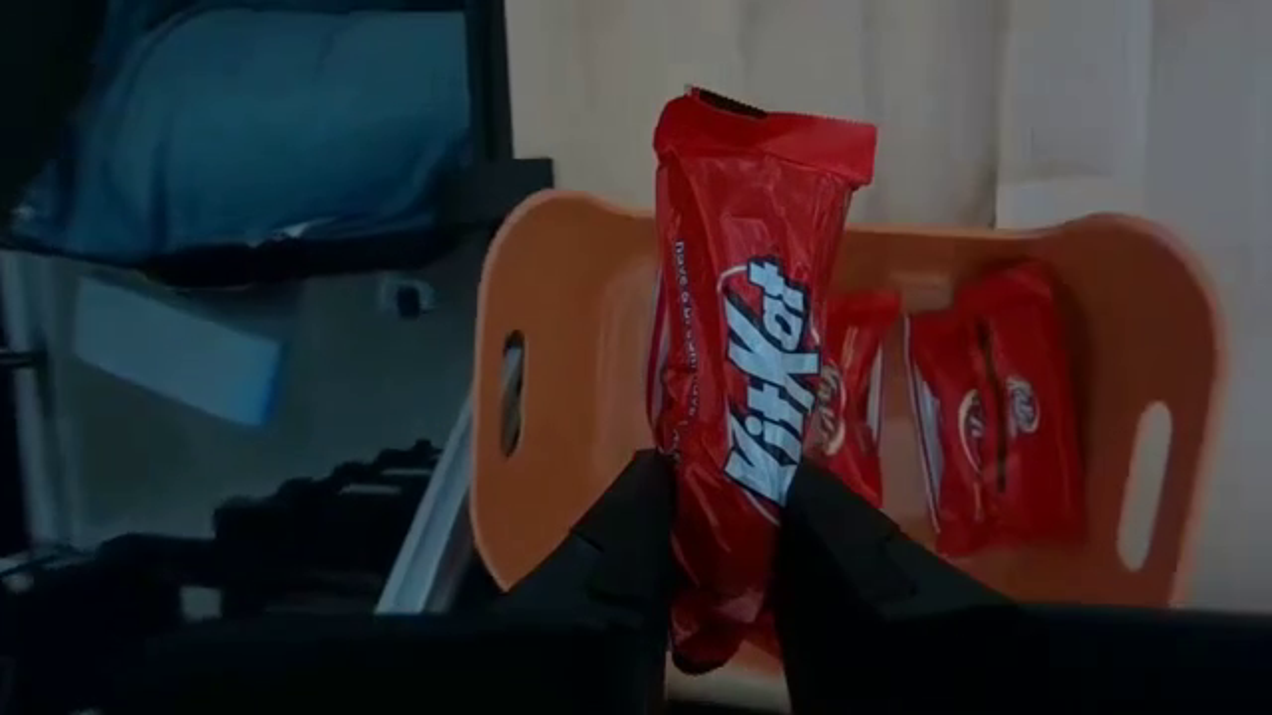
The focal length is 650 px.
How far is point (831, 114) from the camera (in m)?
0.247
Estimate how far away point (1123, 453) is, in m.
0.185
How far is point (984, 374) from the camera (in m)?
0.219
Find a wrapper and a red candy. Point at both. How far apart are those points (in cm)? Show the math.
Wrapper: at (720, 578), depth ~ 8.8 cm
Red candy: at (754, 338), depth ~ 9.0 cm
Offset across the image ~ 3.3 cm
Depth offset = 9.0 - 8.8 = 0.2 cm
Distance = sqrt(offset across the image**2 + depth offset**2) = sqrt(3.3**2 + 0.2**2) = 3.3 cm
